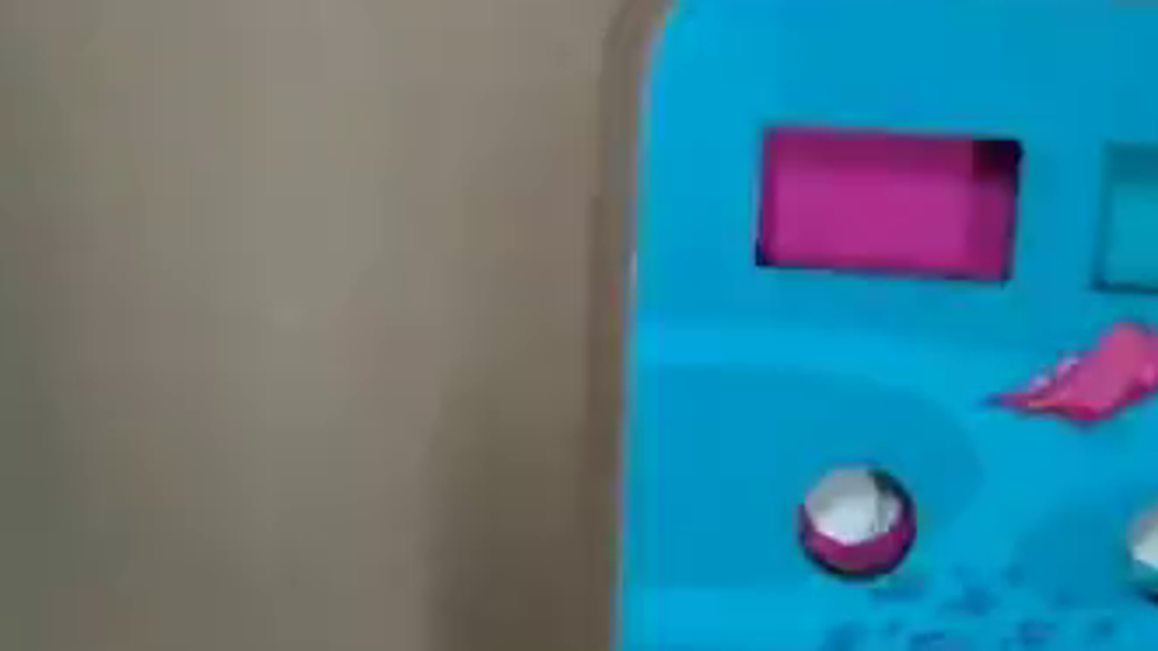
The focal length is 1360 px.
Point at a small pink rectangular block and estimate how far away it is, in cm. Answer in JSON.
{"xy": [900, 204], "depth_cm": 12.5}
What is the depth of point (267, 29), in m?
0.14
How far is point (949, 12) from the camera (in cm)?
11.9
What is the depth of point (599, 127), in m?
0.14
